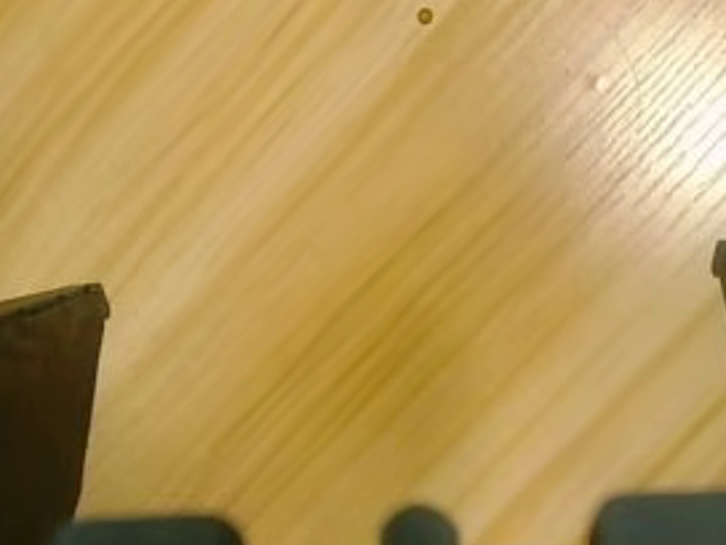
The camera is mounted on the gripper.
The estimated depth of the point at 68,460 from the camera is 4 inches.
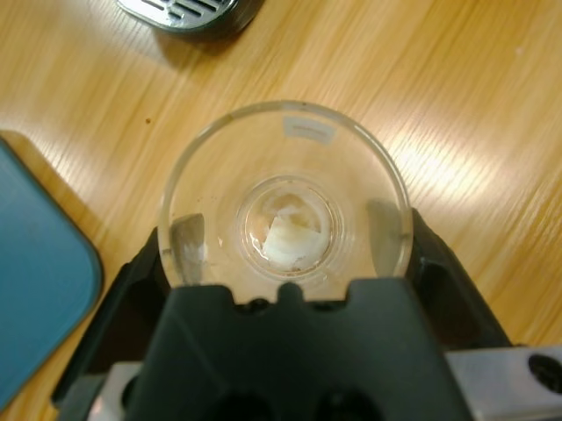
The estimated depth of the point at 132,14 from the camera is 6 inches.
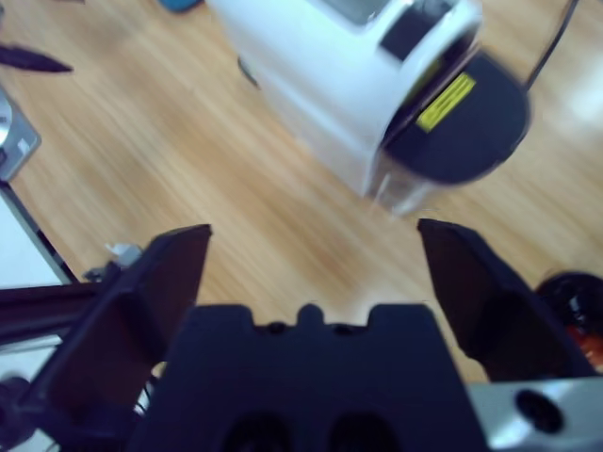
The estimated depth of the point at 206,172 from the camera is 16 inches.
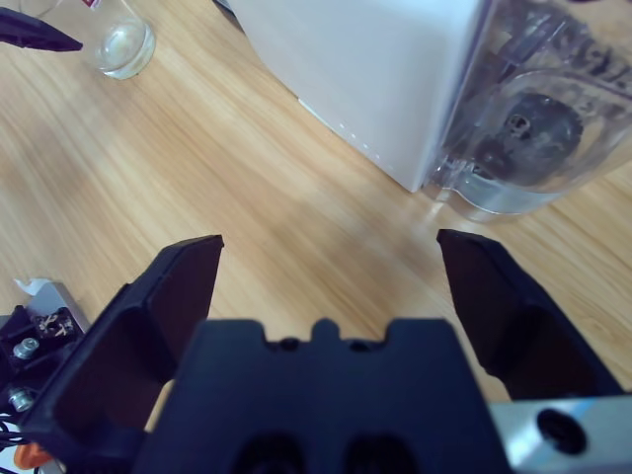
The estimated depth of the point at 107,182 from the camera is 11 inches.
